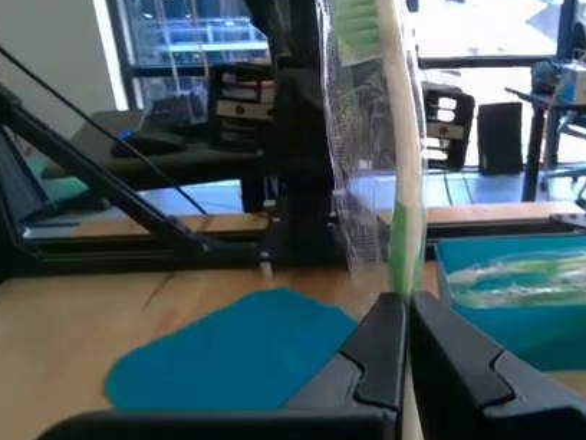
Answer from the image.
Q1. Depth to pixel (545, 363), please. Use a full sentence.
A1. Relative to the camera, pixel (545, 363) sits at a depth of 0.346 m.

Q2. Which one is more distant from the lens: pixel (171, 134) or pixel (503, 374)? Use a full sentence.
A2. Depth comparison of pixel (171, 134) and pixel (503, 374): the farther is pixel (171, 134).

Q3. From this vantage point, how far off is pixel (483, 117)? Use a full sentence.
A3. Pixel (483, 117) has a depth from the camera of 3.130 m.

